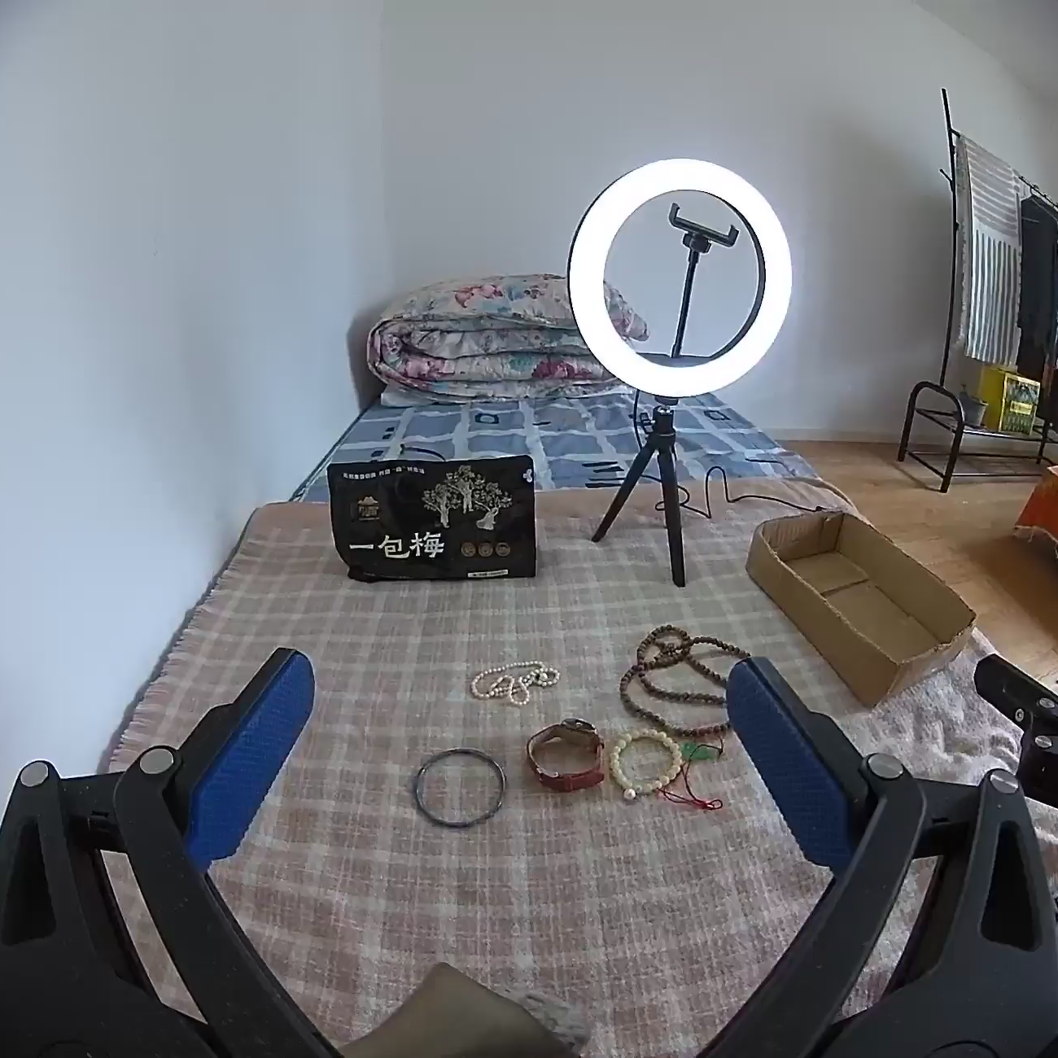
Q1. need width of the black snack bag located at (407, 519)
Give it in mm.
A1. approximately 139 mm

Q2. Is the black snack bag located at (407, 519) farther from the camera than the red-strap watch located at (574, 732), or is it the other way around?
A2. the black snack bag

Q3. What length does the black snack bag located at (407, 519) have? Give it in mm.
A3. approximately 233 mm

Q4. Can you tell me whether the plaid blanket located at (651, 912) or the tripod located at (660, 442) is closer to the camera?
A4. the plaid blanket

